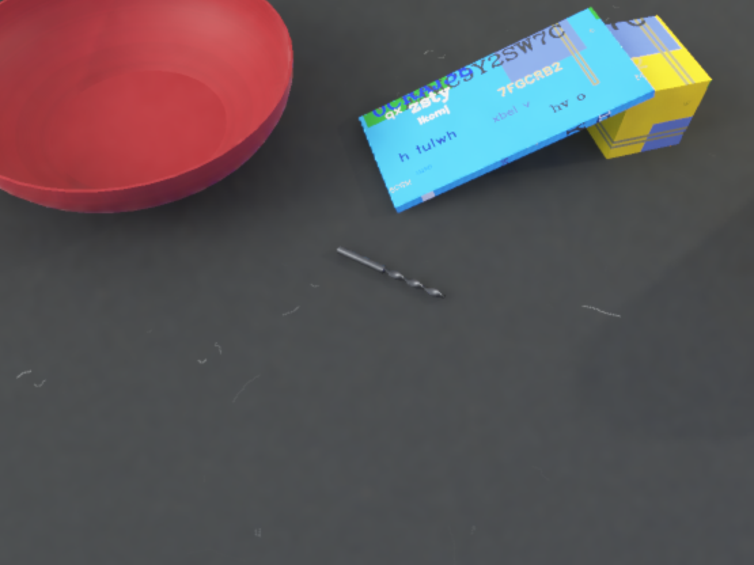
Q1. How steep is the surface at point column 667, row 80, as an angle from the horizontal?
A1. 2 deg.

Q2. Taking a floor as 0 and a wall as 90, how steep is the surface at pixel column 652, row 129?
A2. 90 deg.

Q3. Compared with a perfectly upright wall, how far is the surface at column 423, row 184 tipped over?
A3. 70 deg.

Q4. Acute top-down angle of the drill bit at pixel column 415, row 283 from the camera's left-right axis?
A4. 28 deg.

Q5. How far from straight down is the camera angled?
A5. 35 deg.

